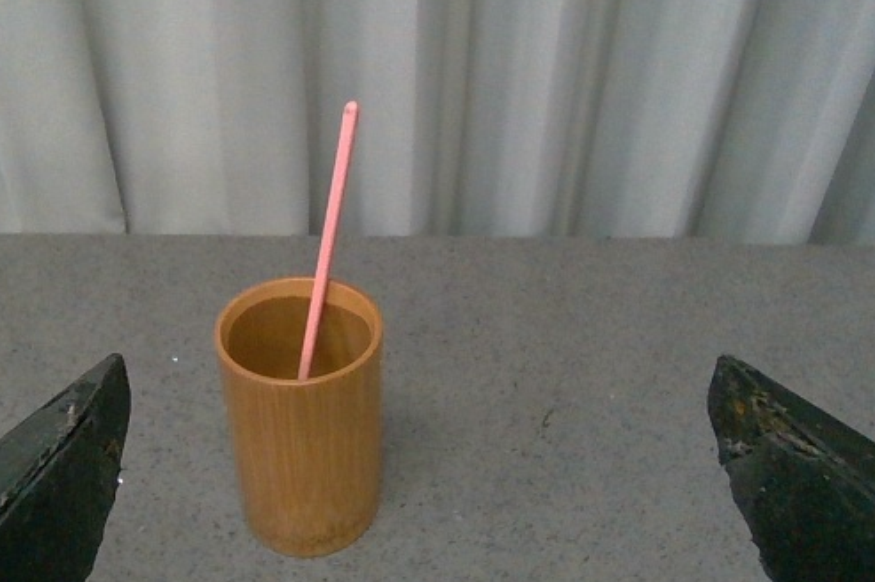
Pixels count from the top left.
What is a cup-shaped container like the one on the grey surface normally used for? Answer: It is normally used for holding drinks or storing small items such as utensils.
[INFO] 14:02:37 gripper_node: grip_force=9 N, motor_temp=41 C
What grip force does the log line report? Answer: 9 N
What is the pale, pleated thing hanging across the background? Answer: It is a curtain.
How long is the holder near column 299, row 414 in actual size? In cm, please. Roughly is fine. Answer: ~15 centimeters
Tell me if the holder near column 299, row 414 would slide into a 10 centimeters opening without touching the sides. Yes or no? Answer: yes
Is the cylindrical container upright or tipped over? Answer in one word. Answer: Upright
